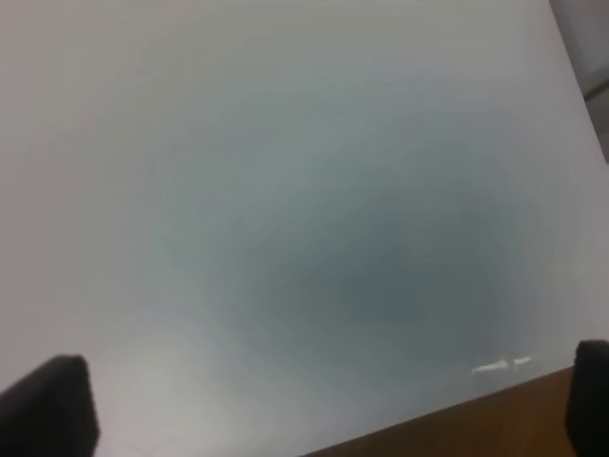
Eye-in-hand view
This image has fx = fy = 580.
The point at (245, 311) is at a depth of 357mm.
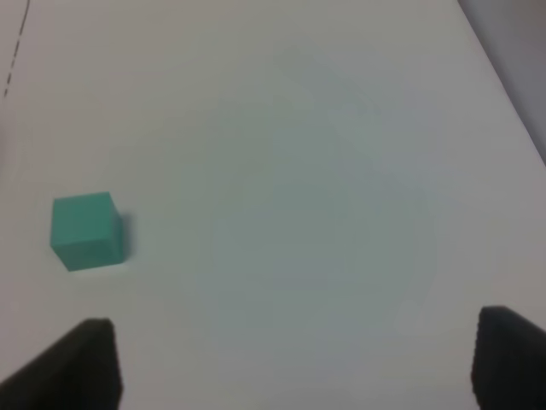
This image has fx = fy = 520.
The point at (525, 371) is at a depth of 95mm.
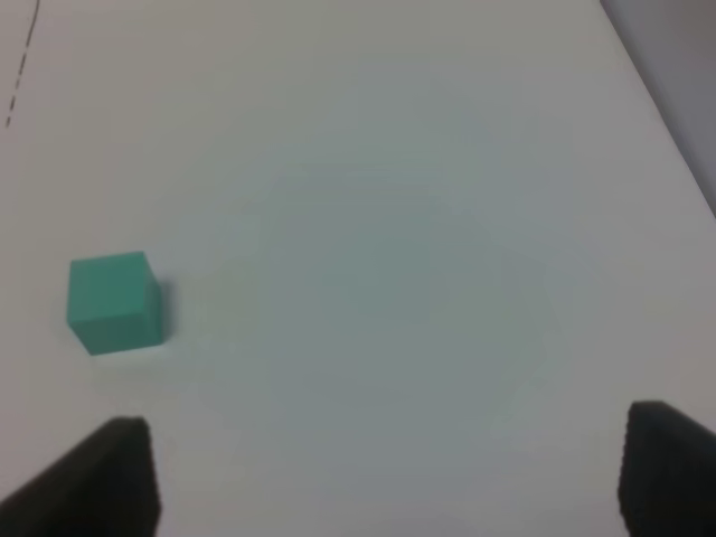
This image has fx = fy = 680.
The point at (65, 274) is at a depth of 435mm.
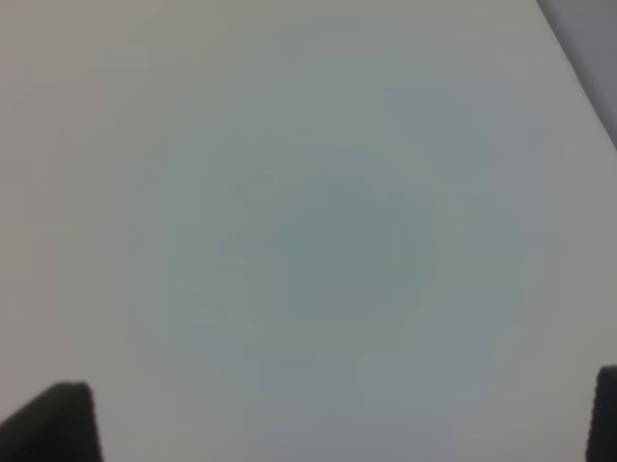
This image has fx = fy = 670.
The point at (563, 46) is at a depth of 568mm.
